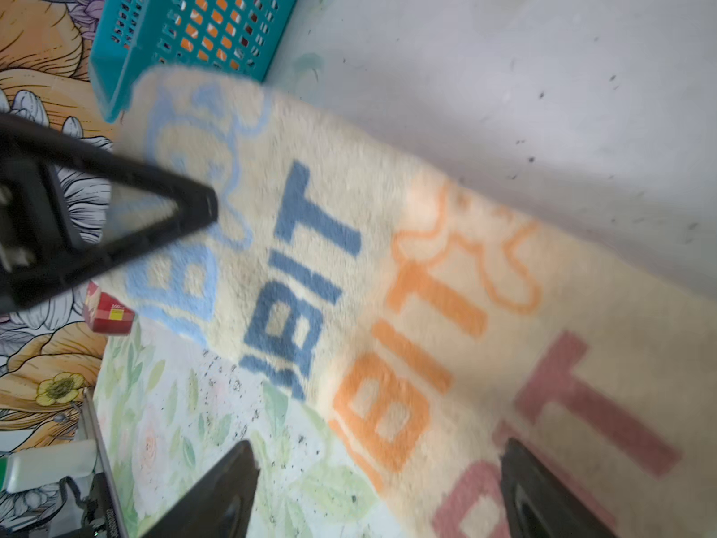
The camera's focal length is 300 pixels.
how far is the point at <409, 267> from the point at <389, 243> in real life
1.3 centimeters
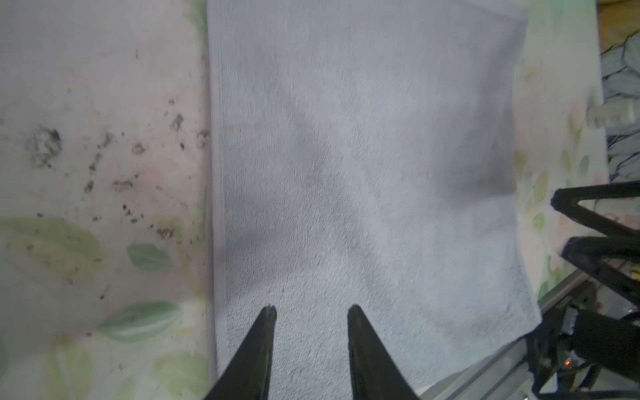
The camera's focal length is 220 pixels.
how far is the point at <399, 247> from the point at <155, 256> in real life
17.9 centimeters
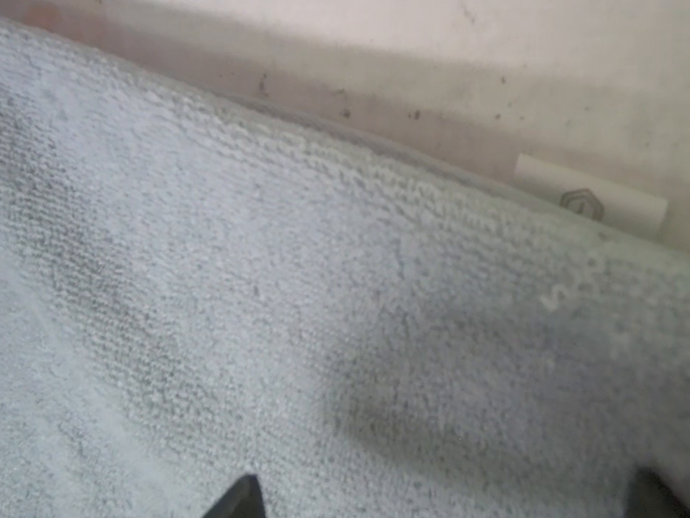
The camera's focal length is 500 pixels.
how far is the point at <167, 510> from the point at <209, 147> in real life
8.9 centimeters
